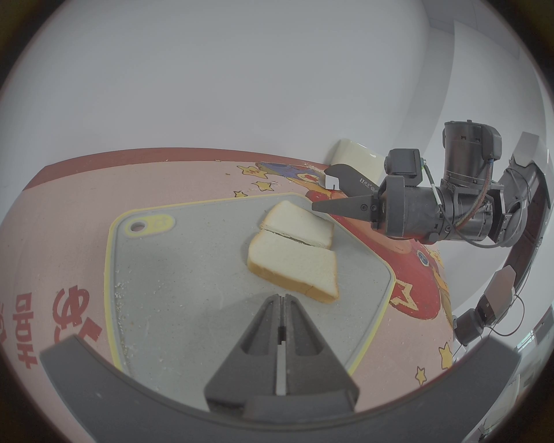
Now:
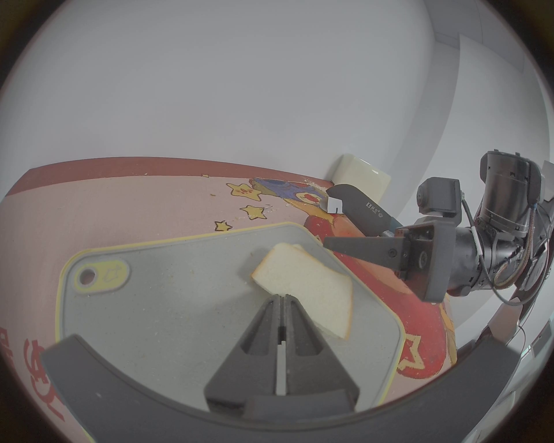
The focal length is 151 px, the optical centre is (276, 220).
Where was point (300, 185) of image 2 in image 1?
[301, 168]
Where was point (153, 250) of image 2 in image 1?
[191, 208]
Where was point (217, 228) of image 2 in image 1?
[236, 195]
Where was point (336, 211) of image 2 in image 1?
[333, 187]
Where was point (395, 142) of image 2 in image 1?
[392, 126]
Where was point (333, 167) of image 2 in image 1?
[332, 151]
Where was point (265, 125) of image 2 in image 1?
[266, 115]
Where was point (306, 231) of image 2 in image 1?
[306, 199]
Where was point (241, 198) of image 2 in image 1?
[251, 176]
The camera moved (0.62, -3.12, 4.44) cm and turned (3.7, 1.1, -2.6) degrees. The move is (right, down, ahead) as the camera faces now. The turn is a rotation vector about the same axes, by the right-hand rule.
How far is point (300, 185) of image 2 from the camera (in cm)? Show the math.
Same point in image 1: (301, 168)
Lens distortion: small
With the camera's turn undone = (301, 168) rotated by (-3.7, -1.1, 2.6) degrees = (300, 180)
Disparity in y = 180 - 185 = -5 px, too small to triangulate
Estimated depth ≈ 41.5 cm
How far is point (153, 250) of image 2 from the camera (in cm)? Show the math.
Same point in image 1: (191, 208)
Lens distortion: too large to triangulate
Estimated depth ≈ 9.8 cm
